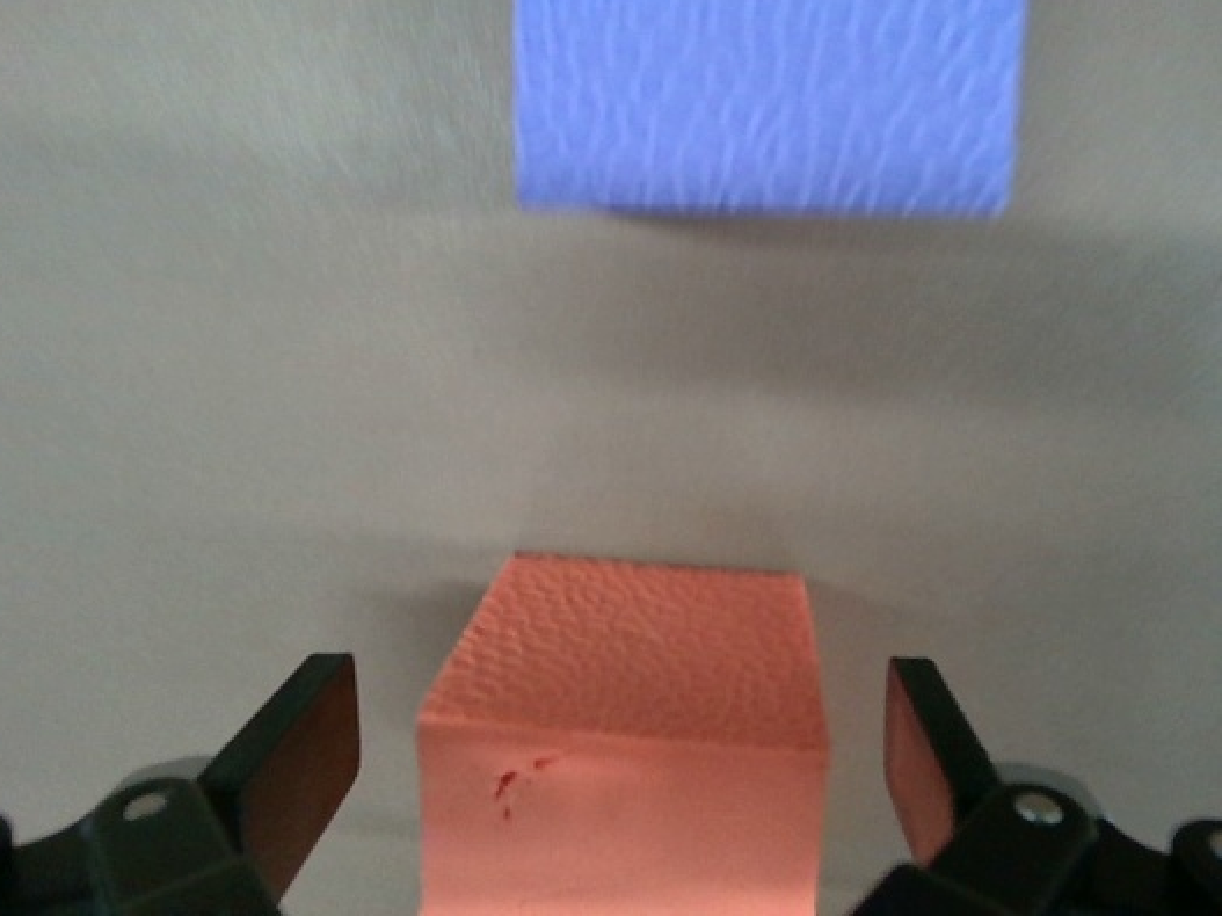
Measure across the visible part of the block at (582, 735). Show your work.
Actual size ≈ 5.5 cm
Opposite edges: (418, 735), (826, 735)
Size in pixels = 826 - 418 = 408 px
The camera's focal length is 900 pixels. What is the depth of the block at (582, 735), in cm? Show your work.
Depth = focal length * actual size / size in pixels = 900 * 5.5 / 408 = 12.1 cm
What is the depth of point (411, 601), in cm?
18.2
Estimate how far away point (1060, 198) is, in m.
0.163
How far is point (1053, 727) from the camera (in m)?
0.182
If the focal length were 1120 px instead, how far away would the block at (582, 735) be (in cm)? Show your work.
Depth = focal length * actual size / size in pixels = 1120 * 5.5 / 408 = 15.1 cm
